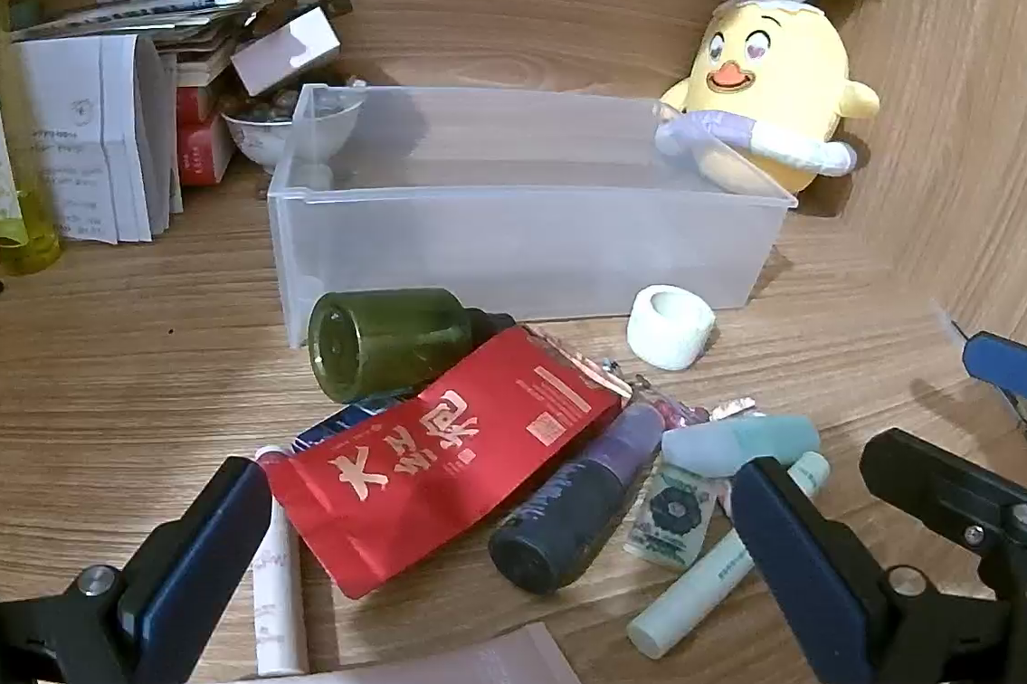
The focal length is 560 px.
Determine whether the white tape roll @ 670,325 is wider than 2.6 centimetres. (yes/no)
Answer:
Yes
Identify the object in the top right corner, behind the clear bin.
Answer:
It is a yellow plush toy with a bird-like face.
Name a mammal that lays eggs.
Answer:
Echidna
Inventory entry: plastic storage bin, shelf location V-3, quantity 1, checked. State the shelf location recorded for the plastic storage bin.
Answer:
V-3
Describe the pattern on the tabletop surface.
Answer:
Wood grain
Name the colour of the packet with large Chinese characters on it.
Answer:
Red
